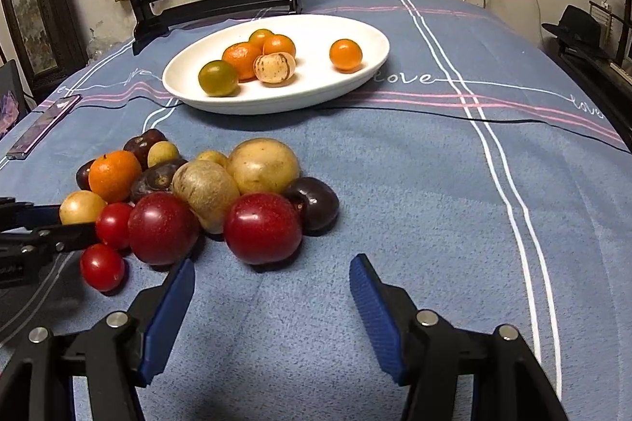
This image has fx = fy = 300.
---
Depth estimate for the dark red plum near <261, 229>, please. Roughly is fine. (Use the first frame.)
It's about 14 cm away.
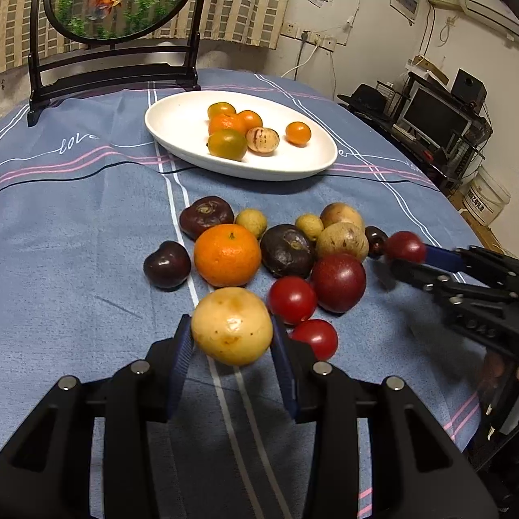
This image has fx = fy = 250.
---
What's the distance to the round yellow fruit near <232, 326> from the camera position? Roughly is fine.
Estimated at 10 cm.
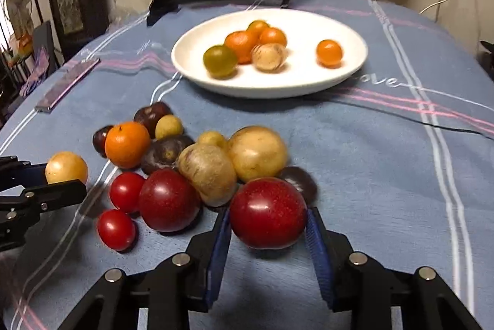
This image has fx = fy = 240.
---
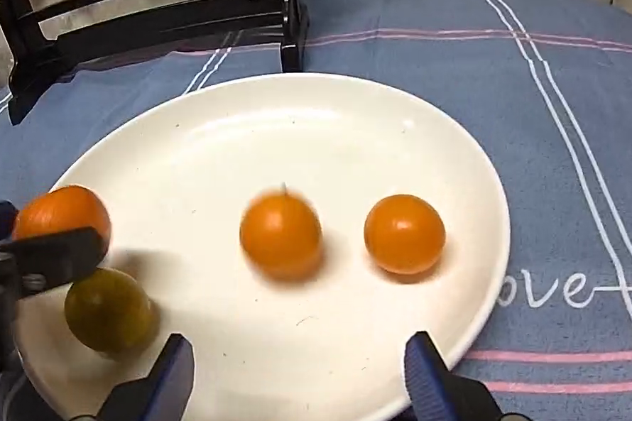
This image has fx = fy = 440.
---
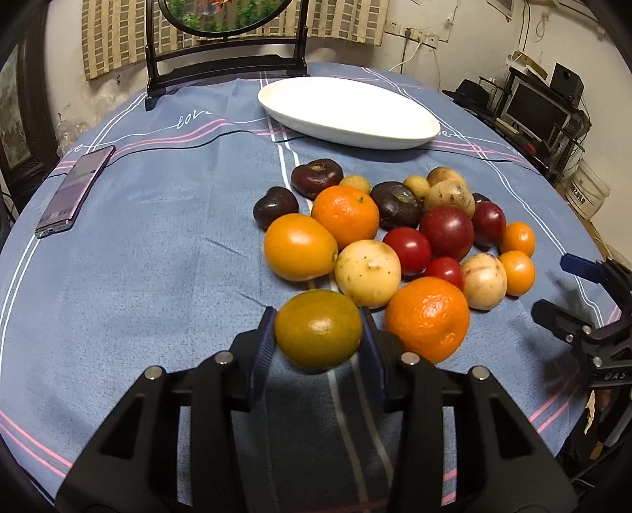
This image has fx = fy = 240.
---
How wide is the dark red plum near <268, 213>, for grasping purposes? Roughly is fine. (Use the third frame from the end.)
About 4 cm.
